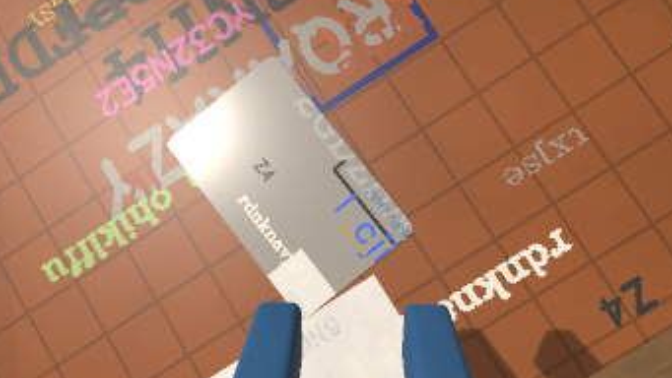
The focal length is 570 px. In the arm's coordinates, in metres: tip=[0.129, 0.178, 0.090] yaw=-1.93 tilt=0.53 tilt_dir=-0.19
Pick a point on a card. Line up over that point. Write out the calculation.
Card: pixel (290, 188)
Going straight down, the gripper lands at: (375, 285)
Offset right in the image ≈ -0.032 m
Offset up in the image ≈ 0.036 m
Image right, in the arm's axes = (cos(yaw), sin(yaw)) = (cos(-1.93), sin(-1.93)) = (-0.352, -0.936)
Image up, in the arm's axes = (-sin(yaw), cos(yaw)) = (0.936, -0.352)
Move = offset right × image right + offset up × image up = -0.032 × (-0.352, -0.936) + 0.036 × (0.936, -0.352) = (0.045, 0.017) m
New position = tip + move = (0.129, 0.178) + (0.045, 0.017) = (0.174, 0.195) m
Length of the move = √(0.045² + 0.017²) = 0.048 m
Lined up already (within 0.02 m)? 0.048 ≥ 0.02, so no
